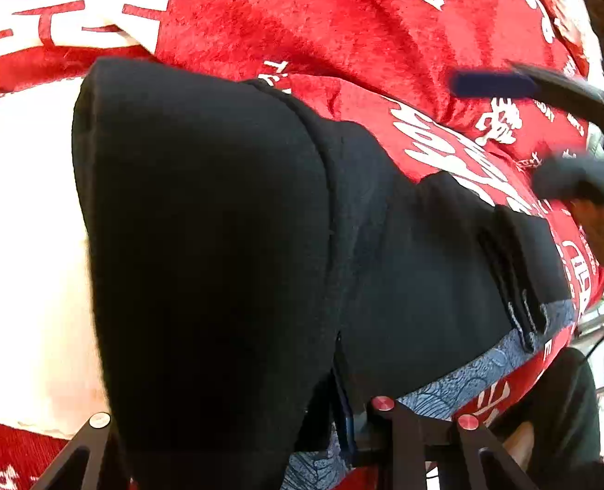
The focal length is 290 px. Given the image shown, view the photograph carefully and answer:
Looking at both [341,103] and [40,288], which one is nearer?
[40,288]

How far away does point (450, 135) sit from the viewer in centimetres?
51.9

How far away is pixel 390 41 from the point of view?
35.4 centimetres

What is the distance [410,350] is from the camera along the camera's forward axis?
0.525 feet

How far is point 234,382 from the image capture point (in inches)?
2.46

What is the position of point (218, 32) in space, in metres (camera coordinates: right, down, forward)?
(-0.100, -0.279, 0.283)

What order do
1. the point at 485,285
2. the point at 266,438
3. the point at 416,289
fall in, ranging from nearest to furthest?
the point at 266,438, the point at 416,289, the point at 485,285

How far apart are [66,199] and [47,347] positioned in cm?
9.9

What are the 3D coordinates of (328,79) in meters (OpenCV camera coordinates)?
(0.043, -0.255, 0.385)

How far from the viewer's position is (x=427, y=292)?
0.626ft

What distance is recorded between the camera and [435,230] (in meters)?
0.231

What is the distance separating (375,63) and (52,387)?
52.5 cm

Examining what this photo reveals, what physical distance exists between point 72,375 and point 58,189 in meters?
0.127

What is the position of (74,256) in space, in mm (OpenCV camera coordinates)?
(-129, 3, 126)

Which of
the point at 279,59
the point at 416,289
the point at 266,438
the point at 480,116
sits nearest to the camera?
the point at 266,438

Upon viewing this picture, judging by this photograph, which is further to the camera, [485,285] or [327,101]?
[327,101]

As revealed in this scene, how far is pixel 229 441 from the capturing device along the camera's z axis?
0.060 metres

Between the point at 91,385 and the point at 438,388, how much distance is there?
0.200 metres

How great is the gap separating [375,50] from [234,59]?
21.5 centimetres

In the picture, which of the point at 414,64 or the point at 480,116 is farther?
the point at 480,116

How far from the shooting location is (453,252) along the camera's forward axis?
0.226 meters

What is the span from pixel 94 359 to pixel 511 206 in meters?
0.578

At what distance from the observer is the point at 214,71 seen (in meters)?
0.325
